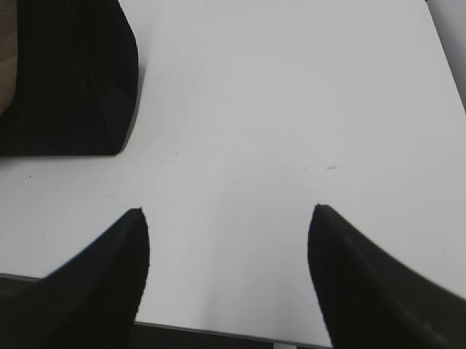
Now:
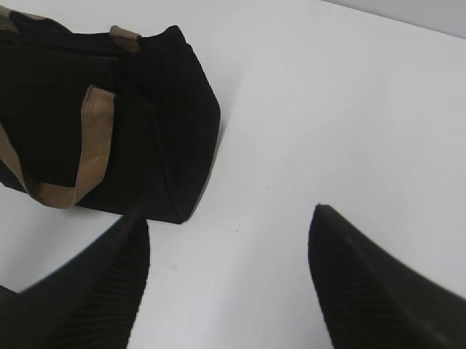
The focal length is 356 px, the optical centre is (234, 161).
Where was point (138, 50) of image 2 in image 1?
out of view
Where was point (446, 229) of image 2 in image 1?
[370, 115]
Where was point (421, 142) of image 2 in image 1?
[330, 54]
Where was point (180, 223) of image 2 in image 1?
[113, 155]
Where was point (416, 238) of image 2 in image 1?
[347, 127]
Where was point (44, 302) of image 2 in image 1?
on the gripper
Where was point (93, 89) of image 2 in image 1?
out of view
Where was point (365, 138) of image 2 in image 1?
[281, 59]
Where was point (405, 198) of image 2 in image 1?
[329, 98]
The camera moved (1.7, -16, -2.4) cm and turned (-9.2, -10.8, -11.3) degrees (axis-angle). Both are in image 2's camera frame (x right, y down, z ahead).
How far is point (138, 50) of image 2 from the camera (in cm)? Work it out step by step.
In image 1: out of view, so can't triangulate
Estimated depth ~ 30.5 cm
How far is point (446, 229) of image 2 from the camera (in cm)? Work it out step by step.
In image 1: (370, 115)
Lens distortion: small
Without the rotation = (370, 115) rotated by (9.2, 10.8, 11.3) degrees = (473, 86)
Shift in y = 86 - 229 = -143 px
Pixels from centre = 86 - 161 = -75 px
Depth = (focal length * move down - pixels from centre * move ahead) / shift = (356 * (-16) - (-75) * (-2.4)) / (-143) = (-5696 - 180) / (-143) = -5876 / (-143) = 41.1 cm
